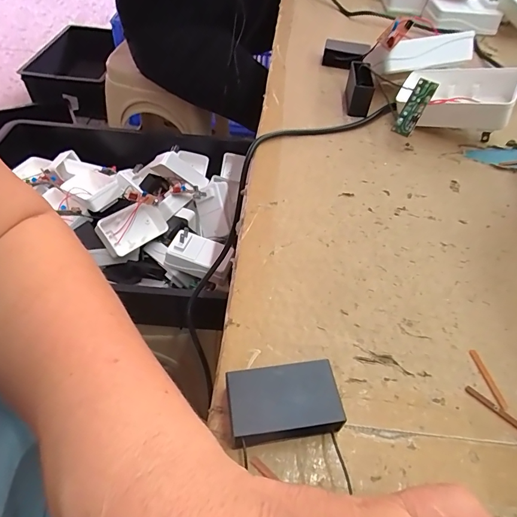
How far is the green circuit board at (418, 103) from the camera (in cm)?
31.1
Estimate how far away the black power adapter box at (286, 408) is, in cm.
17.5
